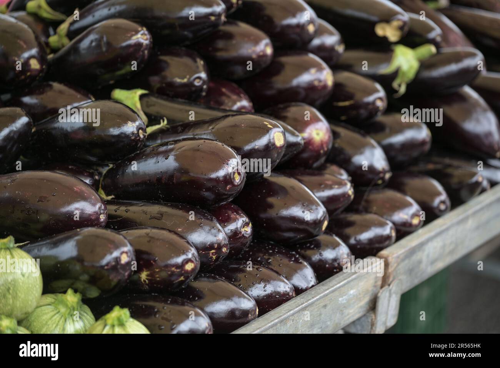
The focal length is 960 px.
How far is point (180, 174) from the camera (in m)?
1.145
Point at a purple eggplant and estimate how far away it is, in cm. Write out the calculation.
Pixel: (175, 223)
Edges: (106, 202), (228, 243)
Size in the image = √((228 - 106)² + (243 - 202)²) = 129 px
Physical size ≈ 15.3 cm
Distance from the camera = focal length × physical size / size in the image = 960 × 15.3 / 129 = 113.9 cm
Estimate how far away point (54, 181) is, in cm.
108.1
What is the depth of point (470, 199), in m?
1.632
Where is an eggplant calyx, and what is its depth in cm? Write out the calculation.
Pixel: (131, 100)
Edges: (116, 88), (147, 116)
Size in the image = √((147 - 116)² + (116 - 88)²) = 42 px
Physical size ≈ 5.8 cm
Distance from the camera = focal length × physical size / size in the image = 960 × 5.8 / 42 = 132.6 cm
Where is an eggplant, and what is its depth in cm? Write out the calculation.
Pixel: (177, 173)
Edges: (101, 178), (243, 171)
Size in the image = √((243 - 101)² + (178 - 171)²) = 142 px
Physical size ≈ 17.2 cm
Distance from the camera = focal length × physical size / size in the image = 960 × 17.2 / 142 = 116.3 cm
